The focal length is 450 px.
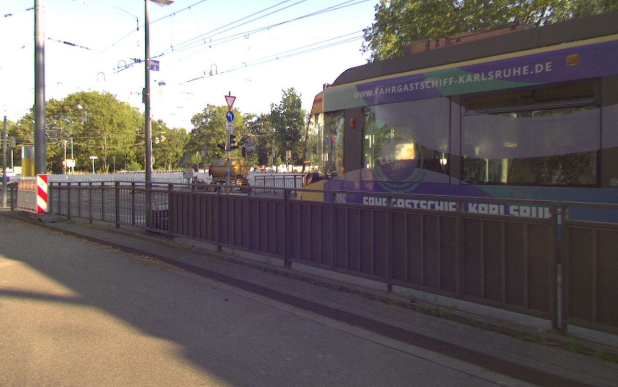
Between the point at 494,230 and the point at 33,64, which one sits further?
the point at 33,64

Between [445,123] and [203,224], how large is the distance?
12.6 feet

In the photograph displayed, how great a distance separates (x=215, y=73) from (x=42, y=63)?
6.75 meters

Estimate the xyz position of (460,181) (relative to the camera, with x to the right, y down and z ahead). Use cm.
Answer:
(213, -18, 682)

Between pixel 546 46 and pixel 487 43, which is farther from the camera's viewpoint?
pixel 487 43

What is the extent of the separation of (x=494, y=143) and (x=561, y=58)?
1264 millimetres

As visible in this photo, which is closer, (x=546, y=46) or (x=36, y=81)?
(x=546, y=46)

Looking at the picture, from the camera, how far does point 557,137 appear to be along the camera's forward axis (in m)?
5.98

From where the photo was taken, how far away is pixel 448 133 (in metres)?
6.92

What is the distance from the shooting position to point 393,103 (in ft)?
24.6

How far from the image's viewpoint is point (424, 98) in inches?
284

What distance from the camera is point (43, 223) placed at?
1084 centimetres

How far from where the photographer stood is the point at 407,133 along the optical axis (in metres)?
7.37

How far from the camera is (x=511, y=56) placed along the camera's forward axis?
6.29m

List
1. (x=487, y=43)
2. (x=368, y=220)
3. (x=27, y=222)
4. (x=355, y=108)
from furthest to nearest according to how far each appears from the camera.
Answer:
(x=27, y=222), (x=355, y=108), (x=487, y=43), (x=368, y=220)

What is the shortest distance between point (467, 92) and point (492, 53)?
604mm

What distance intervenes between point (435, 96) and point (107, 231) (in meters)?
6.60

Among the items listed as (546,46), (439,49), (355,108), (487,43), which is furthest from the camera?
(355,108)

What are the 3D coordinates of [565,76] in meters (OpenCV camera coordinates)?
(3.08, -1.39, 5.88)

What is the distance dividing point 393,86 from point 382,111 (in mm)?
428

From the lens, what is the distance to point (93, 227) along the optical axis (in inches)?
368

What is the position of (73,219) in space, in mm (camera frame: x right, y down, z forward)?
(-6019, 671, 11032)

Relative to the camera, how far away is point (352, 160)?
8049 millimetres
